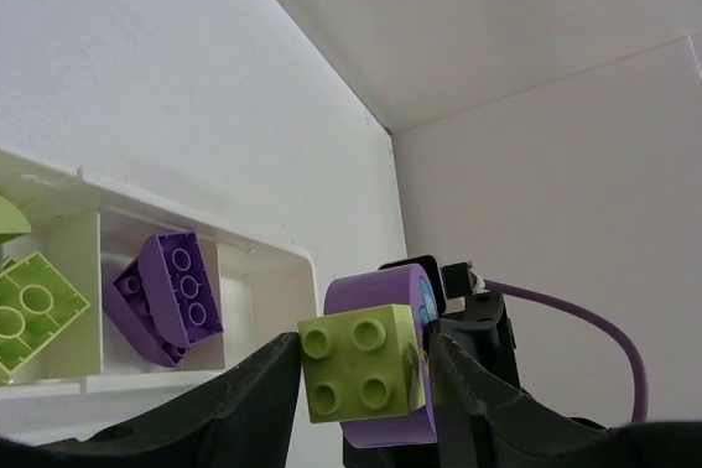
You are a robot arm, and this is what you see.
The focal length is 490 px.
the on-screen vertical direction for getting the purple brick seen at (177, 286) to the yellow-green lego seen at (360, 369) is down
The side of the image the yellow-green lego seen at (360, 369) must move toward to reach the purple brick seen at (177, 286) is the left.
the purple brick seen at (177, 286) is the destination; in depth from the camera, the yellow-green lego seen at (360, 369) goes farther
The sideways direction that takes the gripper away from the green brick seen at (34, 301) is right.
